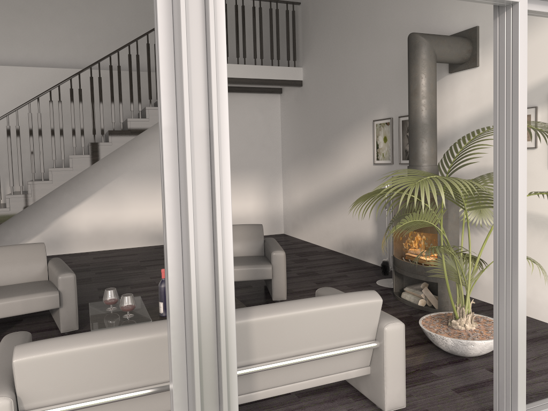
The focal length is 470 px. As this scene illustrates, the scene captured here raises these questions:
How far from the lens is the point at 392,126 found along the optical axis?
586cm

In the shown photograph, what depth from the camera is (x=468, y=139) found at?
3.40 m

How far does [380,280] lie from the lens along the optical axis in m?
5.53

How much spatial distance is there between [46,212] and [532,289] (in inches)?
270

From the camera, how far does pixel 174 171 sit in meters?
1.73

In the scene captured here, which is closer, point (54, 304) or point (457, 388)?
point (457, 388)

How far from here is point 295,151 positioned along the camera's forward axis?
336 inches

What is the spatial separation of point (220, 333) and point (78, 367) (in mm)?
775

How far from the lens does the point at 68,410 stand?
2.05 metres

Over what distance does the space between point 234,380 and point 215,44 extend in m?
1.22

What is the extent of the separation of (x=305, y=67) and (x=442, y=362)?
18.7ft

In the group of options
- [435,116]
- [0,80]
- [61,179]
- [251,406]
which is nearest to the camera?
[251,406]

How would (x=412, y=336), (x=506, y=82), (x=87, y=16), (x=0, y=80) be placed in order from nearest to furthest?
(x=506, y=82), (x=412, y=336), (x=0, y=80), (x=87, y=16)

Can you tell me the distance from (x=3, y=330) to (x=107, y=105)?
4537 millimetres

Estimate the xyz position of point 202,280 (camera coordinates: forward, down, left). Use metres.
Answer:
(1.71, 0.34, 0.26)

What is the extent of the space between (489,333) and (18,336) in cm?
302

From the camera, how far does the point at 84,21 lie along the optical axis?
862 cm

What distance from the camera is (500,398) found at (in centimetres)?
245

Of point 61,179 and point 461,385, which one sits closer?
point 461,385

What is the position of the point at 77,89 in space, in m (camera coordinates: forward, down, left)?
(7.70, -1.59, 3.20)

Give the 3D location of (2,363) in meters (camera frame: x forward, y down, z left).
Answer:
(2.20, 0.82, 1.26)

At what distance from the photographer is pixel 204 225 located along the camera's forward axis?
5.58ft

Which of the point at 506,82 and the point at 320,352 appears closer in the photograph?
the point at 506,82
